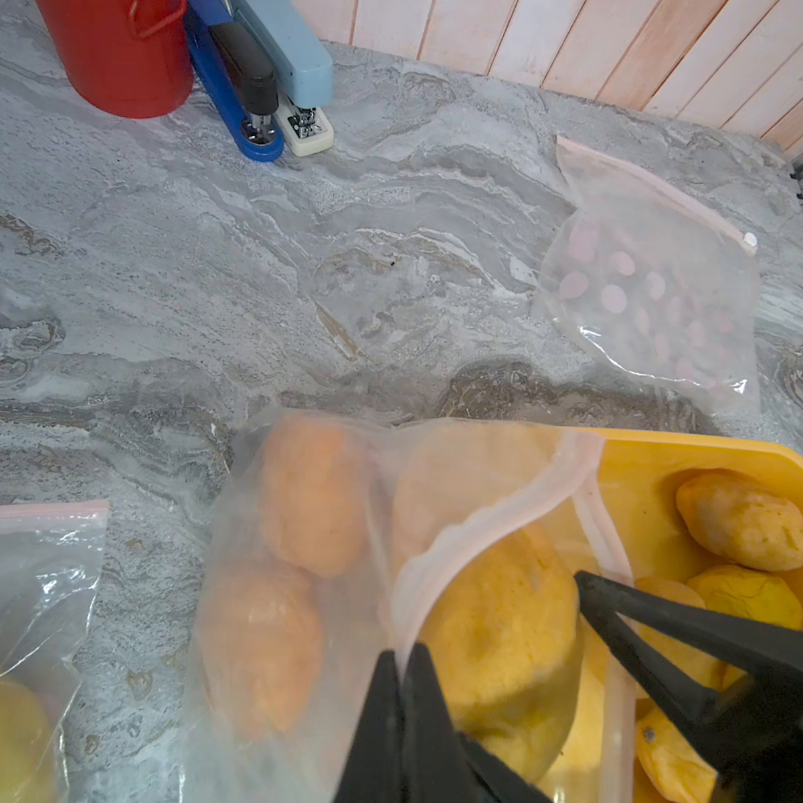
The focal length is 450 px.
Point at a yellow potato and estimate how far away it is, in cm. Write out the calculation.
Position in the image: (743, 522)
Endpoints: (729, 558), (759, 485)
Size in pixels = sqrt((759 - 729)^2 + (558 - 485)^2) = 79 px
True size: about 5.6 cm
Distance = focal length * true size / size in pixels = 450 * 5.6 / 79 = 31.9 cm
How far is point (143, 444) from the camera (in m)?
0.288
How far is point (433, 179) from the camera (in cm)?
40.6
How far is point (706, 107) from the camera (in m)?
0.522
